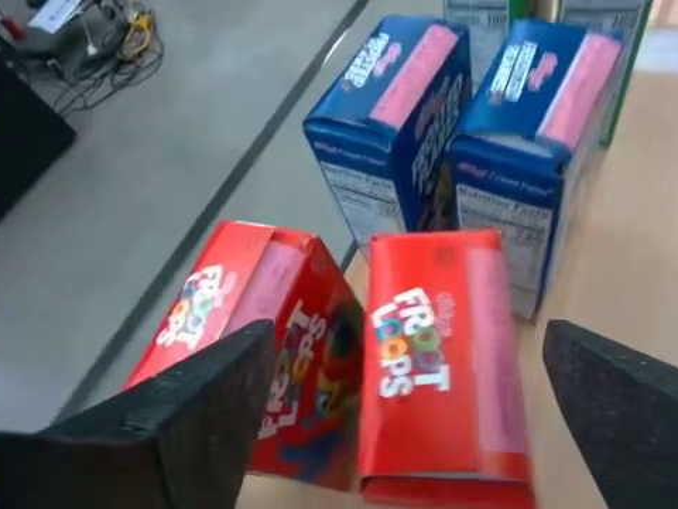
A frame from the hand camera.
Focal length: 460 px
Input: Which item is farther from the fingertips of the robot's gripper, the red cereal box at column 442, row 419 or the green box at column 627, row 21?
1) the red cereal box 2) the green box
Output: 2
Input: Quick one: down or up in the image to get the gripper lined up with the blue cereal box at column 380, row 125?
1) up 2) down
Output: 1
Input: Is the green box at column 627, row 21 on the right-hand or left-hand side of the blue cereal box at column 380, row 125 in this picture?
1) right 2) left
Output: 1
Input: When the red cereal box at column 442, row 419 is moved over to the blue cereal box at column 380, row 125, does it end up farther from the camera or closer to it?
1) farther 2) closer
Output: 1
